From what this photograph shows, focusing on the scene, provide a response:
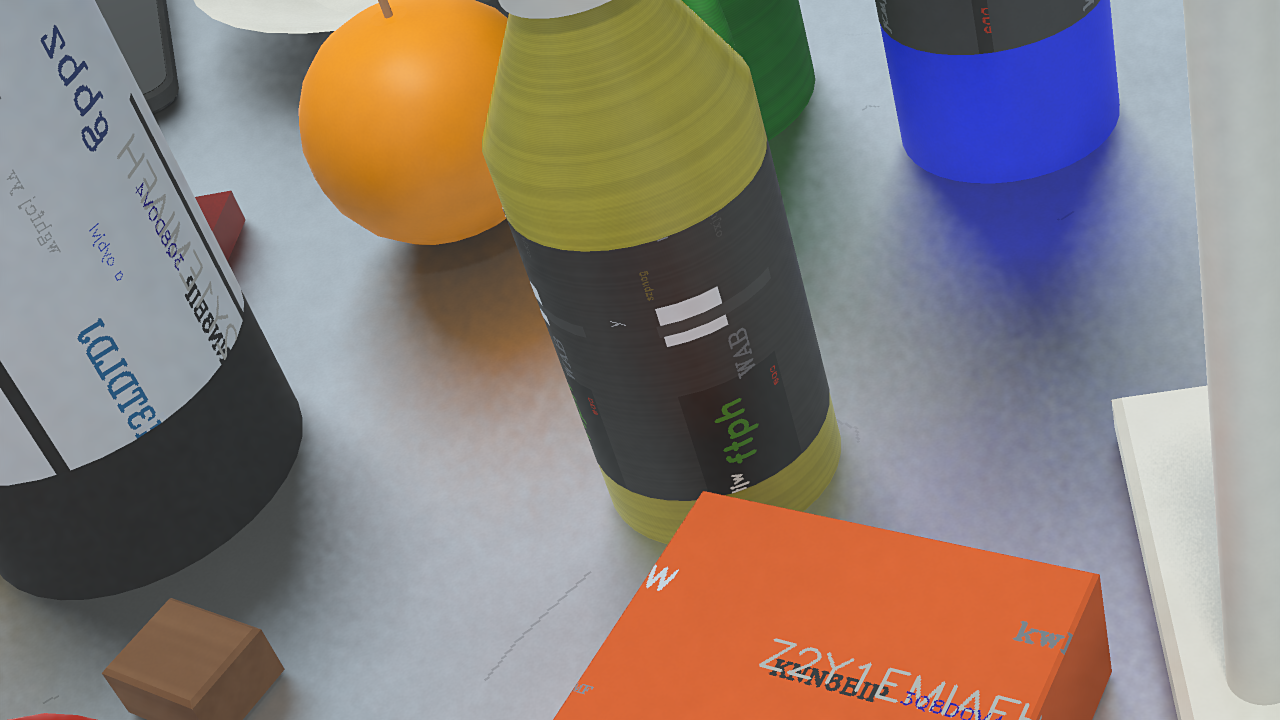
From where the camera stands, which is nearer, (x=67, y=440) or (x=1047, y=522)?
(x=1047, y=522)

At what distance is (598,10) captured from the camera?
1.027ft

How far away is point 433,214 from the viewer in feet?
1.54

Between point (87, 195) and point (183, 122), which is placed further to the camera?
point (183, 122)

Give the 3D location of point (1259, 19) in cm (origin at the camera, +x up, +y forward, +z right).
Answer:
(4.3, 21.5, 7.8)

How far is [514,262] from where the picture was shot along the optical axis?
485mm

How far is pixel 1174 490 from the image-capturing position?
0.34 m

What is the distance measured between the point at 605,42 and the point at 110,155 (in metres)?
0.13

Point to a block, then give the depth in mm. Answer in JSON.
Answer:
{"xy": [193, 666], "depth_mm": 369}

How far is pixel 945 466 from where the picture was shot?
0.38m

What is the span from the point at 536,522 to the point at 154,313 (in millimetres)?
100

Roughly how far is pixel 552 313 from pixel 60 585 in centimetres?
15.5

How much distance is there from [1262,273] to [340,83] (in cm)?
28.6

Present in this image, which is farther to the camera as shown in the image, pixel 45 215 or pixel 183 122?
pixel 183 122

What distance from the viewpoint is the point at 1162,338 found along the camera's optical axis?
1.291 feet

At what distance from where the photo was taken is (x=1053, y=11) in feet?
1.39

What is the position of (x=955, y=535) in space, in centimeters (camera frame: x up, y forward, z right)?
(-3.7, 36.4, 6.7)

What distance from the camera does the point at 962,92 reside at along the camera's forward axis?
0.44 metres
